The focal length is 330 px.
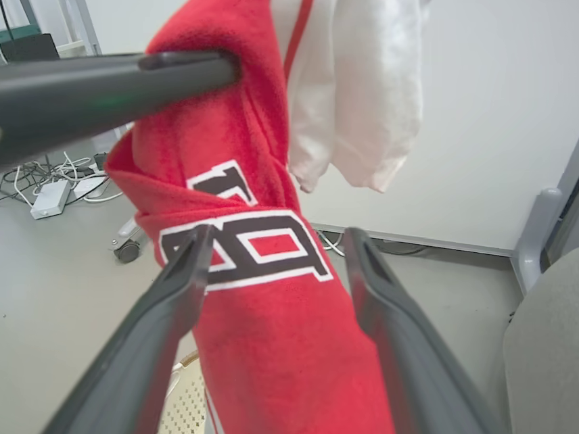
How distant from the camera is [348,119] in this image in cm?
13.2

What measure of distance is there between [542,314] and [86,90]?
50.9 centimetres

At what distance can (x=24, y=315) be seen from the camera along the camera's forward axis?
2.457 ft

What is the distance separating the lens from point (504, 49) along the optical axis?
20.44 inches

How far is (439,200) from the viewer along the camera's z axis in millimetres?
705

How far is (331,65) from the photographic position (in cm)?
11.6

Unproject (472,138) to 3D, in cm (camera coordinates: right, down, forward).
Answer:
(33.7, -14.6, 61.3)

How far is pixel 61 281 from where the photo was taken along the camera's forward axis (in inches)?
32.81

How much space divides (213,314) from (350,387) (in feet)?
0.171

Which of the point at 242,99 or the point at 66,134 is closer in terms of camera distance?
the point at 66,134

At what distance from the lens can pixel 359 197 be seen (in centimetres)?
75.8

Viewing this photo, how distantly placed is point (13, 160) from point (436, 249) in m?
0.904

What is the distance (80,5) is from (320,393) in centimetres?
89.3

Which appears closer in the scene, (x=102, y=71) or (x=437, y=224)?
(x=102, y=71)

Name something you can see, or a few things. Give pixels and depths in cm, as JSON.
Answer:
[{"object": "number", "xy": [245, 245], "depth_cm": 9.9}]

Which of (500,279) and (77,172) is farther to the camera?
(77,172)

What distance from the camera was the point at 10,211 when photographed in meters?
1.132

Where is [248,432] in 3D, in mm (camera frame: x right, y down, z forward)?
(-14, 71, 107)
